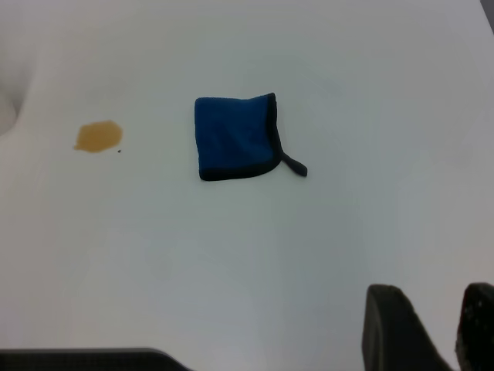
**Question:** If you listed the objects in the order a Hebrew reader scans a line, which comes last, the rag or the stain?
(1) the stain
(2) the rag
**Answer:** 1

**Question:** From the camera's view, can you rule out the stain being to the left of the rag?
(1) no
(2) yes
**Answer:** 1

